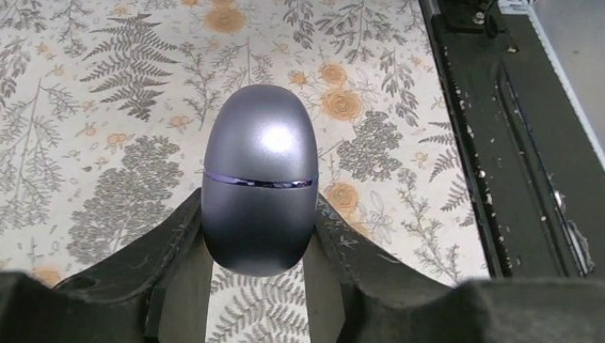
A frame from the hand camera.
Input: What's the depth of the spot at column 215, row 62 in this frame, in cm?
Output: Approximately 47.4 cm.
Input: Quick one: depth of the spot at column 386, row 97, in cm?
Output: The camera is 47.5 cm from the spot at column 386, row 97.
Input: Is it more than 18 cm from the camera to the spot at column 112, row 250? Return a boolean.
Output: True
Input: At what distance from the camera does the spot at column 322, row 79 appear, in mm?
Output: Depth: 478 mm.
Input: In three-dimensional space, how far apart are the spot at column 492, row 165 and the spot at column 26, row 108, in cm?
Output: 44.6 cm
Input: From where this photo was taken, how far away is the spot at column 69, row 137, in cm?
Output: I'd estimate 40.4 cm.
